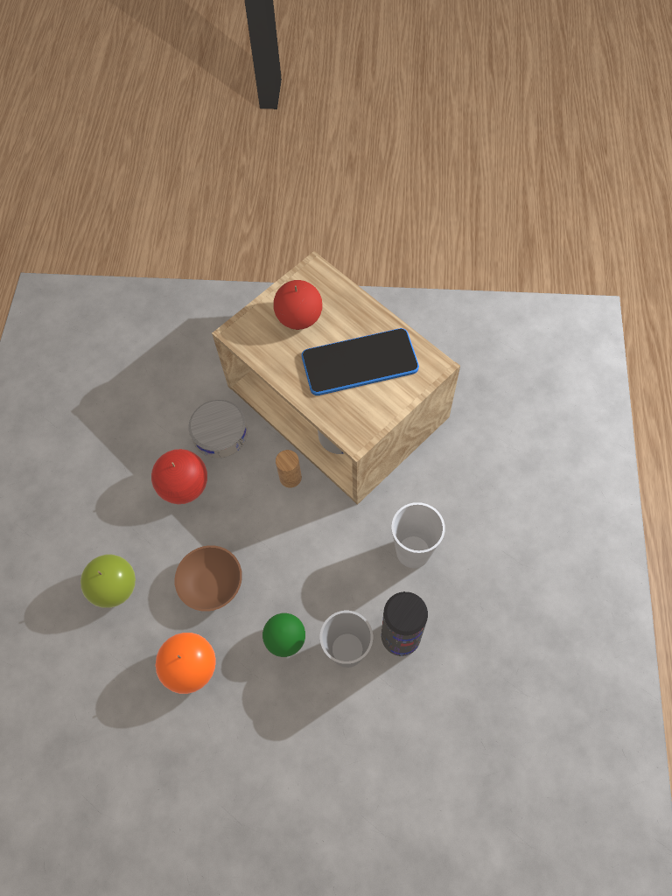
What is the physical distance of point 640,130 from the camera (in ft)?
8.20

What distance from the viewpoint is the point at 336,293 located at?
1.12 meters

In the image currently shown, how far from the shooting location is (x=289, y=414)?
119.9 cm

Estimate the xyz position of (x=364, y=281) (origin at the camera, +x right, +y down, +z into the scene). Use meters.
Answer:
(0.082, -0.483, 2.276)

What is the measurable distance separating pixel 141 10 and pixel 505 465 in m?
2.49

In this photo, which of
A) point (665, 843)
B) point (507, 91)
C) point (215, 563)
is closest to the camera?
point (665, 843)

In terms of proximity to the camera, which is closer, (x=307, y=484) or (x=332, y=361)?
(x=332, y=361)

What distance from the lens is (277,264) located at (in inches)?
90.97

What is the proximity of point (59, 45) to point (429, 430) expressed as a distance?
2383 millimetres

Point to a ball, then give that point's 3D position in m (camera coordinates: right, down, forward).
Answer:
(283, 634), at (-0.067, 0.239, 1.007)

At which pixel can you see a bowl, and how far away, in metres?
(208,578), 1.096 metres

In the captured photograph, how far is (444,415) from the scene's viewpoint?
3.845ft

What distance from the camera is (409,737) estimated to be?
100.2 cm

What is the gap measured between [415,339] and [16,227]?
1.79 meters

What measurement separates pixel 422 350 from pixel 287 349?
0.608 feet

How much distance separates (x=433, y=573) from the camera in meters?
1.09

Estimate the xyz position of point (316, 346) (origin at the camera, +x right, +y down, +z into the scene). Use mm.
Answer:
(-27, -141, 1085)

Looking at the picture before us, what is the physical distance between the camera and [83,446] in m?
1.20

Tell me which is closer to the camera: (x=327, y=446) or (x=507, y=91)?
(x=327, y=446)
